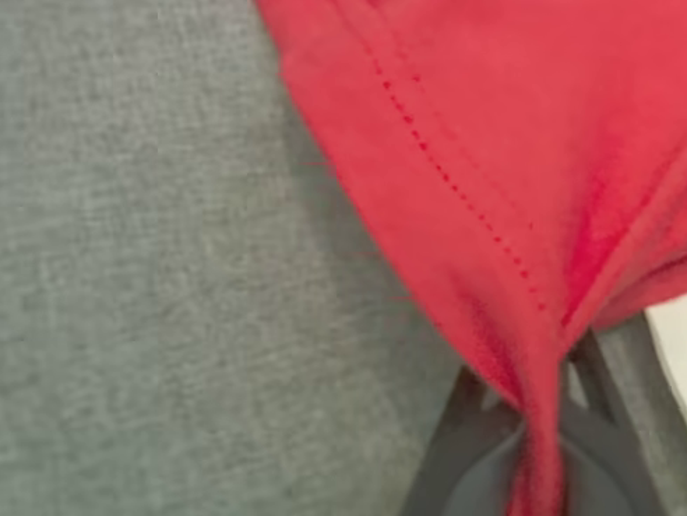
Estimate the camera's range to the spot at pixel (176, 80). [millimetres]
121

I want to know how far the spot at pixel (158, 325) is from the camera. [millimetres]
105

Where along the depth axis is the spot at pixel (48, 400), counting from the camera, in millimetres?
101

